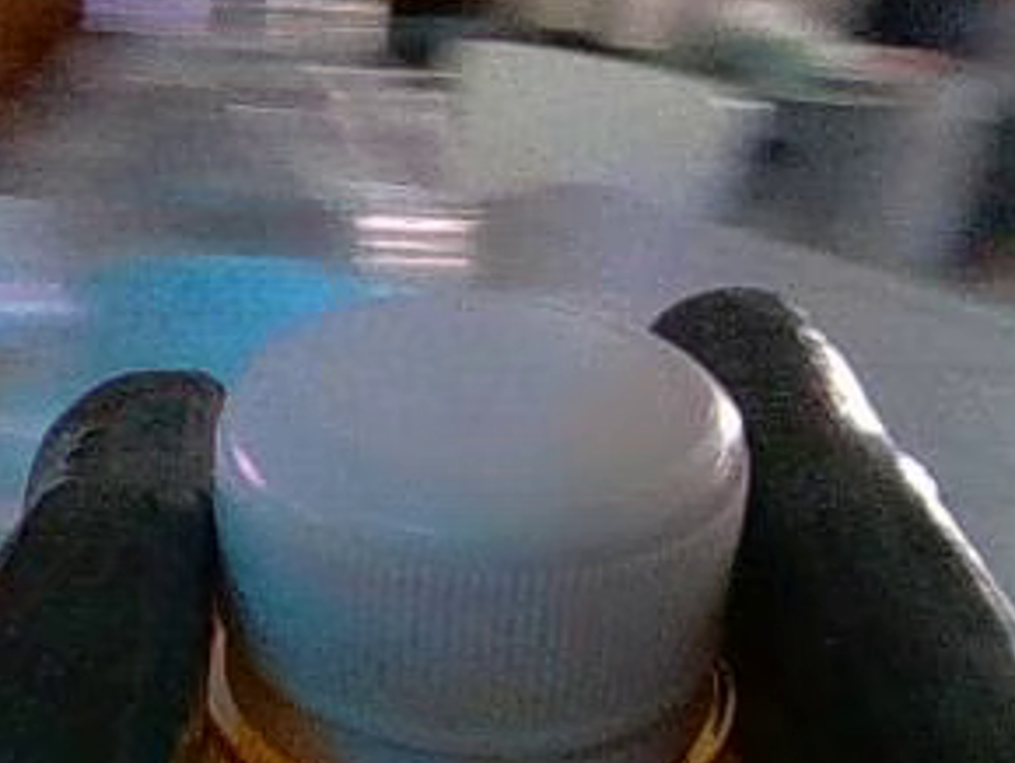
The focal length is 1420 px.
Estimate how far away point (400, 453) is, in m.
0.072
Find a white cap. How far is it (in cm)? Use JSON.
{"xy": [481, 491], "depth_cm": 6.9}
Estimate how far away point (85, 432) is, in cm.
8.4
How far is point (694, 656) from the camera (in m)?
0.072
